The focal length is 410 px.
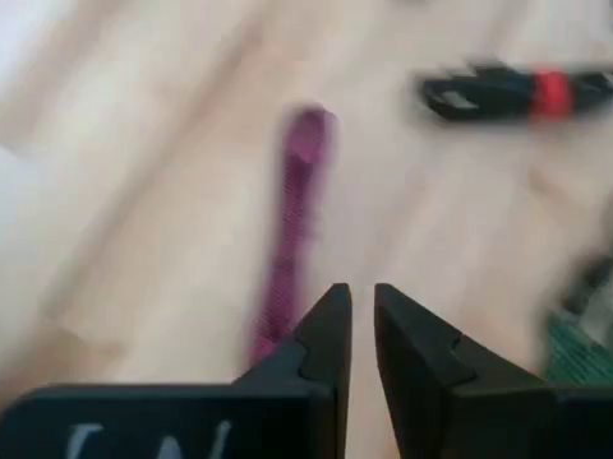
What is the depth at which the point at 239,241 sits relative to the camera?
0.734 feet

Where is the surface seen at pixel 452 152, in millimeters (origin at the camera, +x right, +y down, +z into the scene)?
(87, -46, 243)

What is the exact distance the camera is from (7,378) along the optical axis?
204 mm

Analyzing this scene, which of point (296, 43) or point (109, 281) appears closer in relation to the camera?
point (109, 281)

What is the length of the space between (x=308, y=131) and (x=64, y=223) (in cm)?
13.7

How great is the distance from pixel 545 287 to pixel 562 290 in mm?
11

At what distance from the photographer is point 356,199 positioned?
233 mm

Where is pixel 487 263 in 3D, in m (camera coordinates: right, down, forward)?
(0.105, 0.020, 0.235)

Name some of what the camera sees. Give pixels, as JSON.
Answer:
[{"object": "magenta cable", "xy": [285, 242]}]

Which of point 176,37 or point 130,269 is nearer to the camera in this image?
point 130,269

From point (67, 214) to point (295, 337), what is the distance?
0.19 meters

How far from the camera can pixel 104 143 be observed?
0.22 m

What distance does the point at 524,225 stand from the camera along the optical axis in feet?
0.79

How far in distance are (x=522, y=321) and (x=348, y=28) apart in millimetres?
202

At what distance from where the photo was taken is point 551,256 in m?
0.24

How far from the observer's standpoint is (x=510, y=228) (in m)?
0.24

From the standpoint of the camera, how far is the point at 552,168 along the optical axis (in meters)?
0.25
